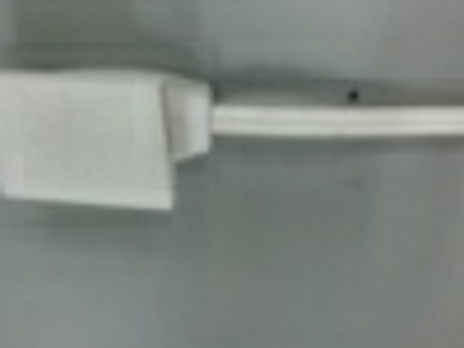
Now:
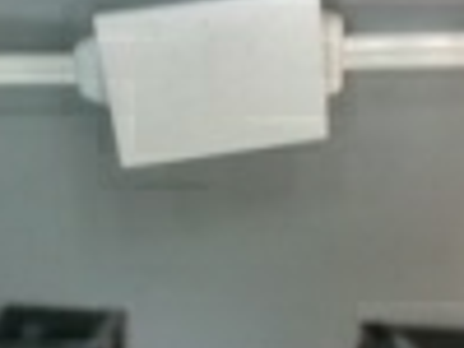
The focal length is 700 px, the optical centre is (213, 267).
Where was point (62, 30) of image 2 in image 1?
out of view
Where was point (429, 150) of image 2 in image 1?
[289, 199]
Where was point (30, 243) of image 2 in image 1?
out of view
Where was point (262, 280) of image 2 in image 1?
[147, 305]
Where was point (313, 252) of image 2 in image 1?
[192, 282]
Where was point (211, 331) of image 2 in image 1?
out of view
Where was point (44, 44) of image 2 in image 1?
out of view
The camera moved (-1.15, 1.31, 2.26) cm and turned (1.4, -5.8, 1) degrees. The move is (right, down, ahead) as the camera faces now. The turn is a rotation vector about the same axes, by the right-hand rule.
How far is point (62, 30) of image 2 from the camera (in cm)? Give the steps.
Match in image 1: out of view, so can't triangulate
Depth ≈ 16.7 cm
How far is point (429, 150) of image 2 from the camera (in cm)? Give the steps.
Match in image 1: (289, 199)
Lens distortion: small
With the camera's turn undone = (289, 199) rotated by (-1.4, 5.8, -1) degrees = (360, 213)
Disparity in x = 360 − 429 = -69 px
Pixels from centre = 360 − 213 = 147 px
Depth = (focal length × move right − pixels from centre × move ahead) ÷ disparity = (700 × (-1.15) − 147 × 2.26) ÷ (-69) = (-805 − 332.22) ÷ (-69) = -1137.22 ÷ (-69) = 16.5 cm
